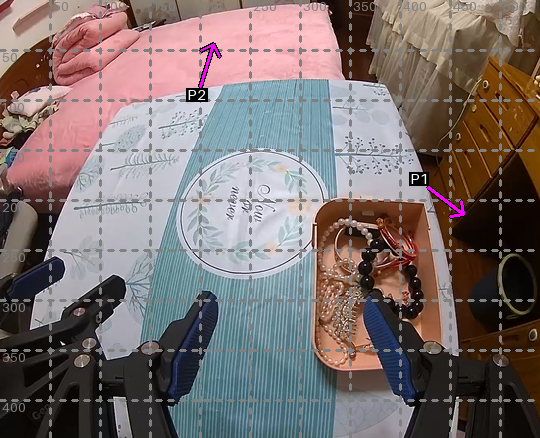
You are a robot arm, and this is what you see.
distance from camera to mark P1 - 851 millimeters
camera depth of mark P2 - 1040 millimeters
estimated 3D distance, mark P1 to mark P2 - 1410 millimeters
